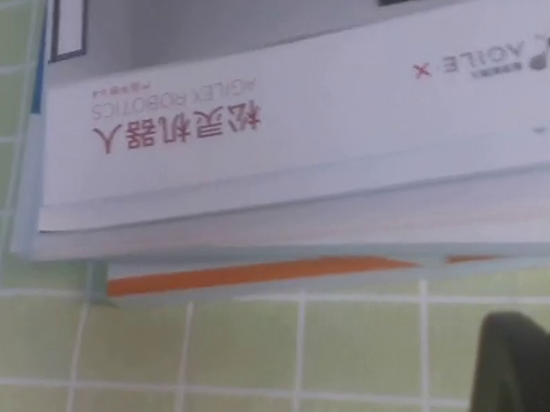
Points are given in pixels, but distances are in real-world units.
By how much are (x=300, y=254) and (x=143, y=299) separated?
0.262 feet

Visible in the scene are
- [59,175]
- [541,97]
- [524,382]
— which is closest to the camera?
[524,382]

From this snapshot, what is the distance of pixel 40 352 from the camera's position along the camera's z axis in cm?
35.4

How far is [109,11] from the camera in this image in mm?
340

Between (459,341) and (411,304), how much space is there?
0.074ft

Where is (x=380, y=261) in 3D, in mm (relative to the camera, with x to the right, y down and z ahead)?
(40, 21, 319)

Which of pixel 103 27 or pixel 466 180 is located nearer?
pixel 466 180

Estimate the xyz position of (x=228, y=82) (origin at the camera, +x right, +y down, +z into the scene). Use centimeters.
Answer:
(-1.8, -4.7, 31.3)

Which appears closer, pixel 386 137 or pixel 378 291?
pixel 386 137

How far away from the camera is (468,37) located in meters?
0.294

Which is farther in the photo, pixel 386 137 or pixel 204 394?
pixel 204 394

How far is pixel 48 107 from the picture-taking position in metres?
0.326

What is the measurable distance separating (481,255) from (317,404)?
3.32 inches

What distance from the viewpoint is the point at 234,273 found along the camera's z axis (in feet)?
1.089

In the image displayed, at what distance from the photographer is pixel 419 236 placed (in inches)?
11.29

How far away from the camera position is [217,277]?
1.093 feet

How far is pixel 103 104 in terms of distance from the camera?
321mm

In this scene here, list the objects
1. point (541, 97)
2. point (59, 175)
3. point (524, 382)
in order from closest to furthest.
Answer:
point (524, 382), point (541, 97), point (59, 175)

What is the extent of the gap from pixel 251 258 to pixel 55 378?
104 millimetres

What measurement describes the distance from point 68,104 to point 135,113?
30 millimetres

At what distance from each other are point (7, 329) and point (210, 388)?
3.92 inches

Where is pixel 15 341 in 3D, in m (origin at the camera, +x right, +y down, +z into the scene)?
(-0.115, 0.060, 0.358)

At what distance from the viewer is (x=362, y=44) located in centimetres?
30.5
